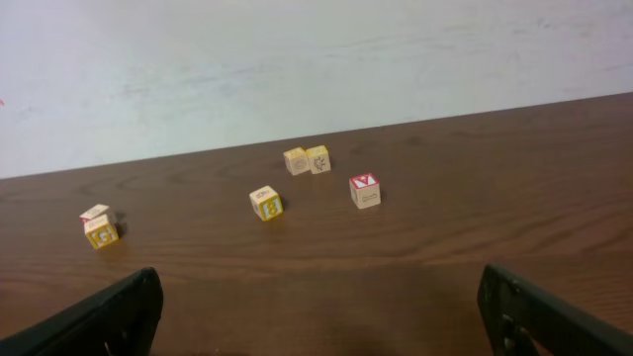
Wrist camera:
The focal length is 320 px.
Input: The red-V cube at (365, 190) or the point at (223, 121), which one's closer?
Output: The red-V cube at (365, 190).
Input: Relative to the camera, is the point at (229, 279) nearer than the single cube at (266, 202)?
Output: Yes.
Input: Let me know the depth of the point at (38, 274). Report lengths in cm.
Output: 40.2 cm.
